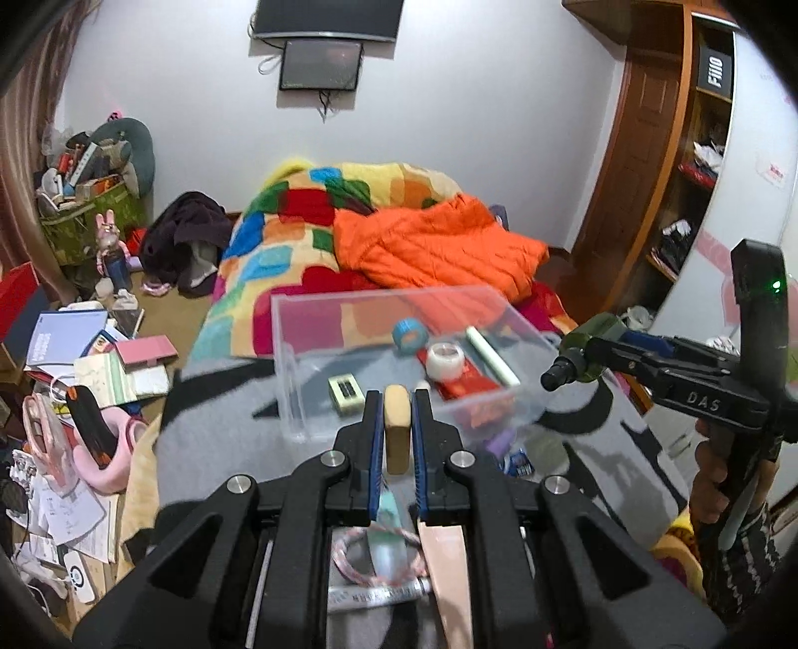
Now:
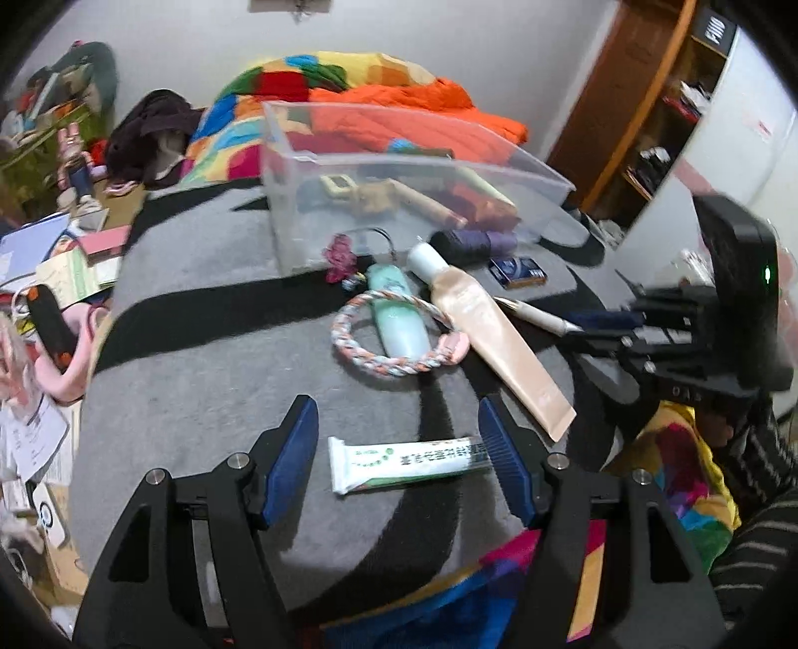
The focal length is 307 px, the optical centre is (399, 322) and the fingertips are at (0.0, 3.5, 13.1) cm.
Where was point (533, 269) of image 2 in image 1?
[522, 466]
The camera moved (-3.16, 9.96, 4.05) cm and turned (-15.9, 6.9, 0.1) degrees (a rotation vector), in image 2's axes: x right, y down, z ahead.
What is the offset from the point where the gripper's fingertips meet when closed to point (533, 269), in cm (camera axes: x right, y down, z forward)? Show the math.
Same point in image 1: (522, 466)
Lens distortion: too large to triangulate
Depth: about 23.2 cm
Right of the camera: about 11.0 cm
Down from the camera: about -4.3 cm
Offset = (right, down, depth) - fingertips = (11.0, -4.3, 23.2) - (0.0, 3.5, 13.1) = (11.0, -7.8, 10.1) cm
Is that point where the fingertips would close? no
